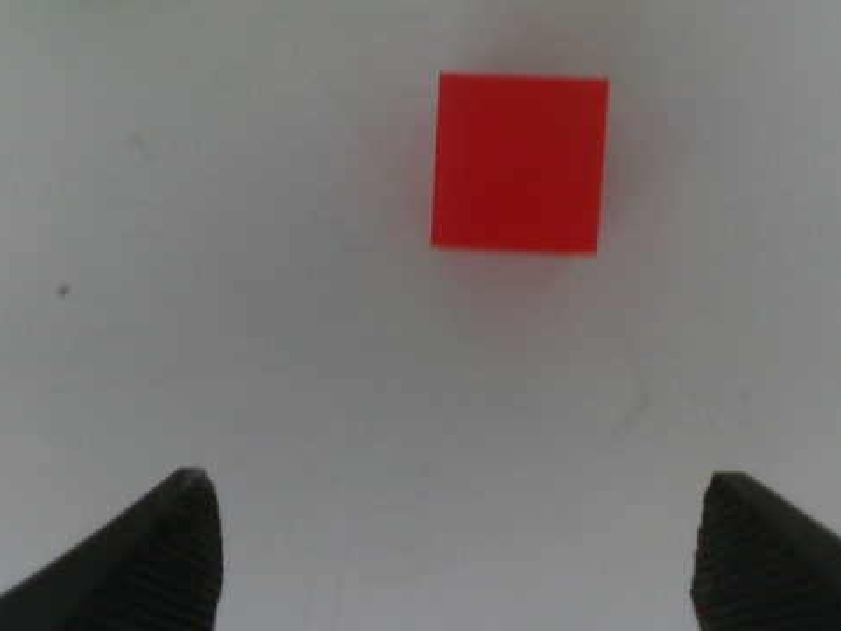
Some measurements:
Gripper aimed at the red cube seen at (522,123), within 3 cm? no
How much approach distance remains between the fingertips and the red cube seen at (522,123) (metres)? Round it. 0.13 m
